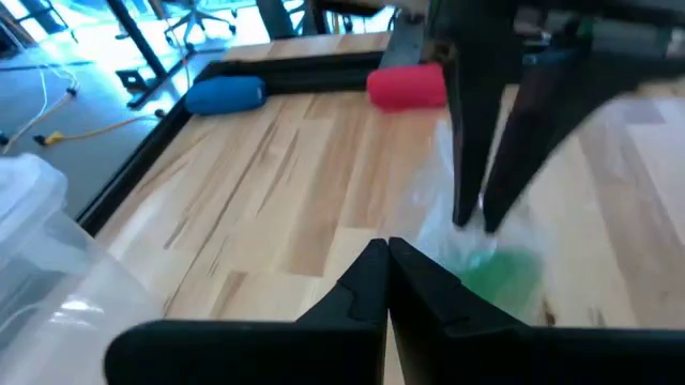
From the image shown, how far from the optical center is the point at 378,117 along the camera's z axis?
1.407 feet

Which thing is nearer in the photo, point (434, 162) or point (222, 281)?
point (222, 281)

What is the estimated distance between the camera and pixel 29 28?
359.5 cm

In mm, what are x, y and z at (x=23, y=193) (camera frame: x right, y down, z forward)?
(-173, -2, 183)

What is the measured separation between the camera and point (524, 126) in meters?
0.127

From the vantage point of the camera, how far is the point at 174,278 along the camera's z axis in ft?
1.058

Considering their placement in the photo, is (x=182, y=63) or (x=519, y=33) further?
(x=182, y=63)

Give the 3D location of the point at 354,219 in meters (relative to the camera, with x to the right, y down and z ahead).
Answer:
(0.009, 0.022, 0.327)

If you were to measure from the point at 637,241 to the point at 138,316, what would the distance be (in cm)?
40.2

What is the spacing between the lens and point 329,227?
327 millimetres

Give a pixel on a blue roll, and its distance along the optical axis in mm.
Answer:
(226,94), 487 mm

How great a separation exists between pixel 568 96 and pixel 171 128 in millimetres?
501

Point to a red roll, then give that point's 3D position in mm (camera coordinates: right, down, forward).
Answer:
[407,86], at (72, -129, 406)

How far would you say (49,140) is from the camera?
2.370 meters

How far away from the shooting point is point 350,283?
2.91 inches

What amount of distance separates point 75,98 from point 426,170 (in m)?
3.478

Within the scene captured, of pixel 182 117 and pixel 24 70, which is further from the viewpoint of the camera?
pixel 24 70

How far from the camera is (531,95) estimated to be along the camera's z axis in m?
0.131

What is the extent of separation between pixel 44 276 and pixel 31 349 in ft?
0.187
